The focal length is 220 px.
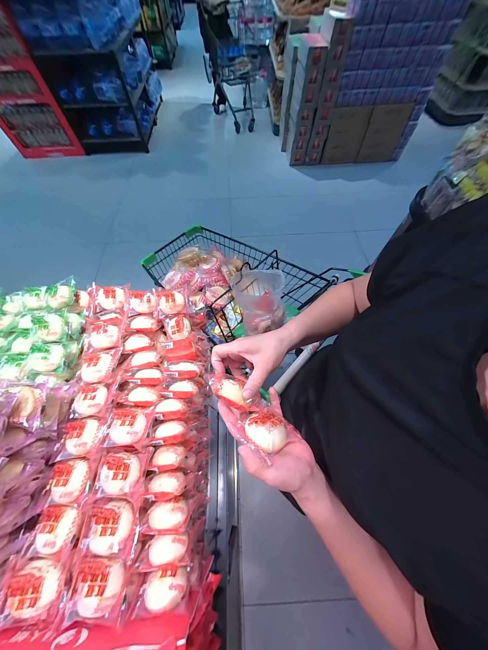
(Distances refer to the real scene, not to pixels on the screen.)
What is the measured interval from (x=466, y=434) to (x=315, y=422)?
21.5cm

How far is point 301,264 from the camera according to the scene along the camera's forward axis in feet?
7.294

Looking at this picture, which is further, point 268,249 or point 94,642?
point 268,249

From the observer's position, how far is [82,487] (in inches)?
13.62

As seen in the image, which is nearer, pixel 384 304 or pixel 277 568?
pixel 384 304

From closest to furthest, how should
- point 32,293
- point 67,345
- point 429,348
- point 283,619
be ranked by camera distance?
1. point 429,348
2. point 67,345
3. point 32,293
4. point 283,619

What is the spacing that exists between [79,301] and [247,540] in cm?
136.7

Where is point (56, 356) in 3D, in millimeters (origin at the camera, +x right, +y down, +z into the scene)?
(-372, 63, 436)

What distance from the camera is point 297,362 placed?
554mm

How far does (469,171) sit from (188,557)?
1.593 m

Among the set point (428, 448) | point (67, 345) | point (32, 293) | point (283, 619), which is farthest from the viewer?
point (283, 619)

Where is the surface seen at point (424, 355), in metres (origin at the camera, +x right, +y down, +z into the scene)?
(0.172, 0.030, 0.210)

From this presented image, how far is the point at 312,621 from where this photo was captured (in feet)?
3.612

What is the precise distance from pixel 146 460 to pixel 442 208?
5.258 feet

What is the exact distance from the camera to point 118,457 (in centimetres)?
35.4

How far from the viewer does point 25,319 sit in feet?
1.689

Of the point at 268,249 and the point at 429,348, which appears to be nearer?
the point at 429,348

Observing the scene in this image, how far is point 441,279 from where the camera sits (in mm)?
220

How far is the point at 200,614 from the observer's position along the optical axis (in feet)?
1.083

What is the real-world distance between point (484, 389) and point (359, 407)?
0.117 m

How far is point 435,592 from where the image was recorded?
175mm

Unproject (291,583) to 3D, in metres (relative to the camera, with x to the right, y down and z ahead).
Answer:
(0.231, 1.257, 1.062)

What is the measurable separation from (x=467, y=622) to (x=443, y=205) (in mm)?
1498
